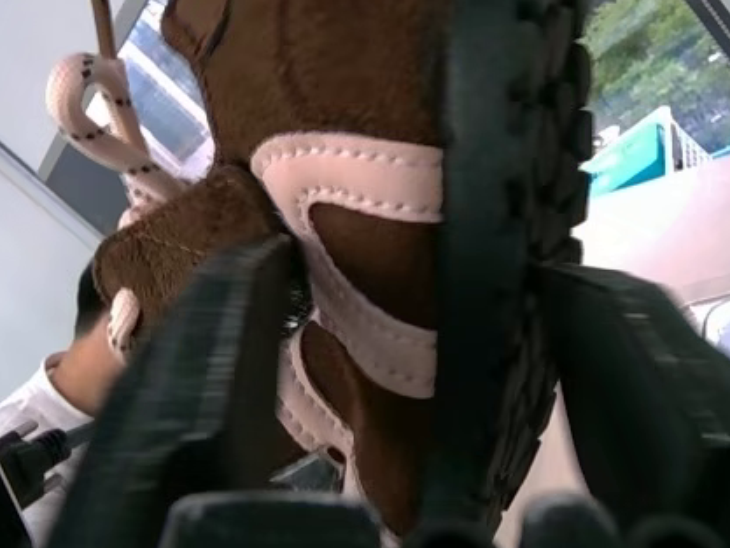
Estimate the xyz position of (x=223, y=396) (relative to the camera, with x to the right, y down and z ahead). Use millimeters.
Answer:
(-14, 12, 70)

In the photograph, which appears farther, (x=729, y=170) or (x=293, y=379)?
(x=729, y=170)

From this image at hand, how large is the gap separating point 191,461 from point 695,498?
0.050 m

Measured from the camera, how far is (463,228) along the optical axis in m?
0.093

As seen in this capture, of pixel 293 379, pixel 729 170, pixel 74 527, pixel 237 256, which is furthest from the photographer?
pixel 729 170

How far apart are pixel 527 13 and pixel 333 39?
2.7 cm

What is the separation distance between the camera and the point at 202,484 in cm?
7.1

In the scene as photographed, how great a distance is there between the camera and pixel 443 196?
0.305ft

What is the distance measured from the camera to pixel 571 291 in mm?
93

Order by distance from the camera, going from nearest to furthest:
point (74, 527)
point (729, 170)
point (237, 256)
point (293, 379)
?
1. point (74, 527)
2. point (237, 256)
3. point (293, 379)
4. point (729, 170)

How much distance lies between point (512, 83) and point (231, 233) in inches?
2.28

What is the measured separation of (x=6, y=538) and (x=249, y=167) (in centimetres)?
11.8

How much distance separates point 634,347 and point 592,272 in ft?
0.065

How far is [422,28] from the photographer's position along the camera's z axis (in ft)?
0.310

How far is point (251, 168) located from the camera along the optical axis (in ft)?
0.372

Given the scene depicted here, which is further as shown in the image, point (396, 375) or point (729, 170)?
point (729, 170)

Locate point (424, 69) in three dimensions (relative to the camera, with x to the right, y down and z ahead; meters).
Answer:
(0.008, -0.028, 0.094)

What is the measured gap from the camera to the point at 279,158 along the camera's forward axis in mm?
105

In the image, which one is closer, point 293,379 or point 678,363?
point 678,363

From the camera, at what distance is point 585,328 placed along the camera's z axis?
3.53 inches

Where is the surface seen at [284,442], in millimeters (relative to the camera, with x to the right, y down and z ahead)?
(-15, 32, 134)

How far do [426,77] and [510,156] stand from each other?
1.6 centimetres

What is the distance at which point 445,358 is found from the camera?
0.101m
